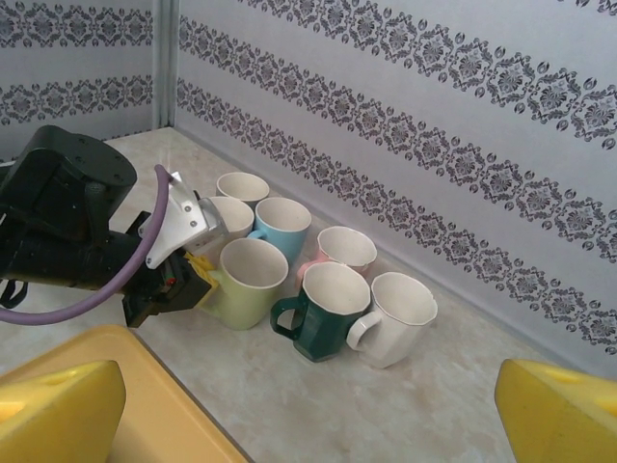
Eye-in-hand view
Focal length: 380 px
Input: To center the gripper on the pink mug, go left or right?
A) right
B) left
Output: A) right
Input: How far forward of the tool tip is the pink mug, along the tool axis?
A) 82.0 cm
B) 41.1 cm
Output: B) 41.1 cm
